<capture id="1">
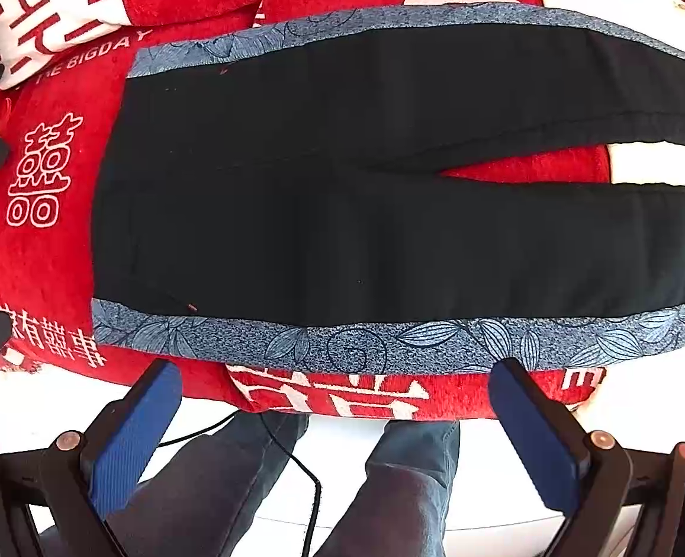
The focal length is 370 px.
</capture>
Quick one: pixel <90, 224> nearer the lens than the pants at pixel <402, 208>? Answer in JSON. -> {"result": false}
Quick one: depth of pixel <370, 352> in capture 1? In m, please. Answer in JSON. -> {"result_m": 0.300}
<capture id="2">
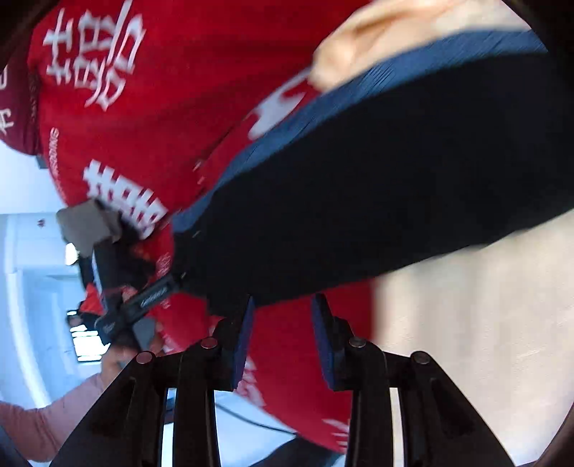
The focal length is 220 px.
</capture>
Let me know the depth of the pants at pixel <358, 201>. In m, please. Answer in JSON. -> {"result_m": 0.153}
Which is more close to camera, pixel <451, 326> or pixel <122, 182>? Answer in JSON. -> {"result": "pixel <451, 326>"}
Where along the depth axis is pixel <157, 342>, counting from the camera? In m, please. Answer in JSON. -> {"result_m": 0.238}
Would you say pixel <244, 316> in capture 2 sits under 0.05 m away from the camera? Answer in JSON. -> {"result": false}
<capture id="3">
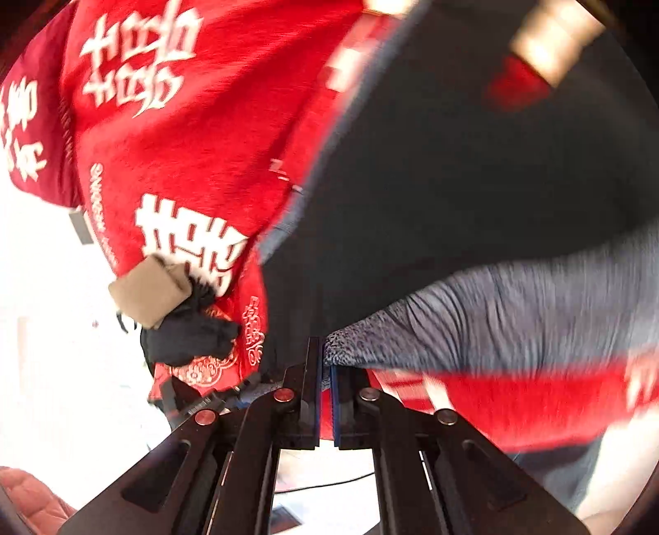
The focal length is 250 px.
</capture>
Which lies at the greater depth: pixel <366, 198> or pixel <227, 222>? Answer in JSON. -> {"result": "pixel <227, 222>"}
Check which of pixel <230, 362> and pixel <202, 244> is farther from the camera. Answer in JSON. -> {"result": "pixel <230, 362>"}
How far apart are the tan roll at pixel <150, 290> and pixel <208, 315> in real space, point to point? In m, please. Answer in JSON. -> {"result_m": 0.221}
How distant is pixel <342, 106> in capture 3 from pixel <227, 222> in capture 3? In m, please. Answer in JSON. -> {"result_m": 0.400}
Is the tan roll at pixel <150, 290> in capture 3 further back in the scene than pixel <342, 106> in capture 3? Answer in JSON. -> {"result": true}
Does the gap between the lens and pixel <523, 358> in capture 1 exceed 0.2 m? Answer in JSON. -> {"result": true}
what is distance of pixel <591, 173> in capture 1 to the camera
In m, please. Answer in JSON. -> {"result_m": 0.262}
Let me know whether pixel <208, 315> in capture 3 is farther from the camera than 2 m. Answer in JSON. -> {"result": false}
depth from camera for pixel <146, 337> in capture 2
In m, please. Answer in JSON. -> {"result_m": 0.219}
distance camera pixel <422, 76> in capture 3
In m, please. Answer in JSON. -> {"result_m": 0.147}
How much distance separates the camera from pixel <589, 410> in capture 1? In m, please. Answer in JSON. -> {"result_m": 0.280}
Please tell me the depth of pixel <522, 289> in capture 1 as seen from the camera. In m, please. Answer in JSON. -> {"result_m": 0.260}
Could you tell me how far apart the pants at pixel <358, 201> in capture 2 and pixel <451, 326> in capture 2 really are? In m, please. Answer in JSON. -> {"result_m": 0.110}
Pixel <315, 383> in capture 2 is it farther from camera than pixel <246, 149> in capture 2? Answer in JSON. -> {"result": false}
